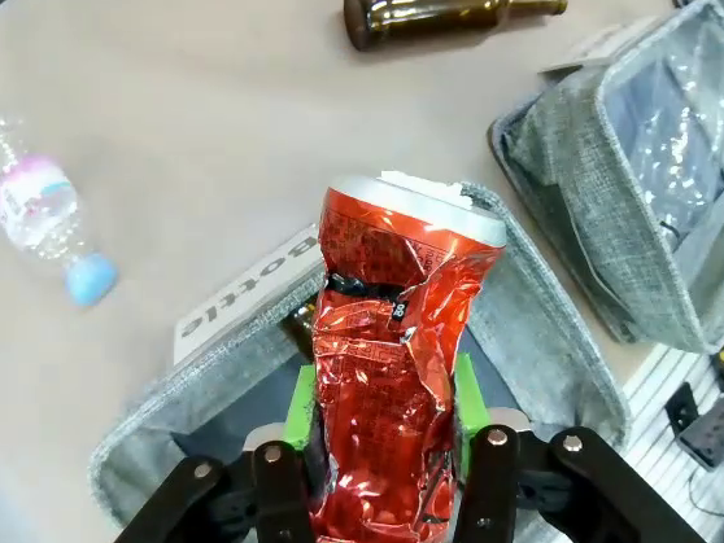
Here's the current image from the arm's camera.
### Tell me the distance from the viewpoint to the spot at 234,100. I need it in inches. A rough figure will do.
12 inches, roughly.

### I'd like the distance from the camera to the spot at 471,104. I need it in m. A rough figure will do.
Depth: 0.35 meters.

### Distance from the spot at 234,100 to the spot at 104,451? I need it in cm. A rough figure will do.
Somewhere around 24 centimeters.

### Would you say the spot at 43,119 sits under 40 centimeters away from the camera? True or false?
True

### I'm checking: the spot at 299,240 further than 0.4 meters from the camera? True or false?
False

